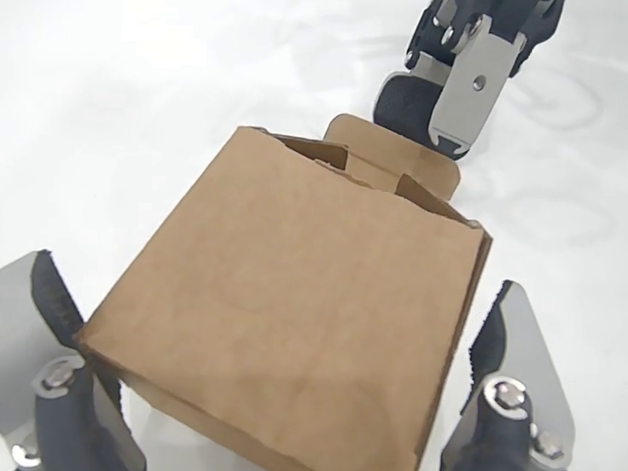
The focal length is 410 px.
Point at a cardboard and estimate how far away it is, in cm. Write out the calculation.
Pixel: (294, 309)
Edges: (172, 212), (448, 365)
Size in the image = sqrt((448 - 172)^2 + (365 - 212)^2) = 316 px
Real size ≈ 8.2 cm
Distance from the camera = focal length * real size / size in the image = 410 * 8.2 / 316 = 10.6 cm
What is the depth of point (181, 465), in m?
0.152
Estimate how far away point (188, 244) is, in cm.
10.7
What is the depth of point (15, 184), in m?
0.207
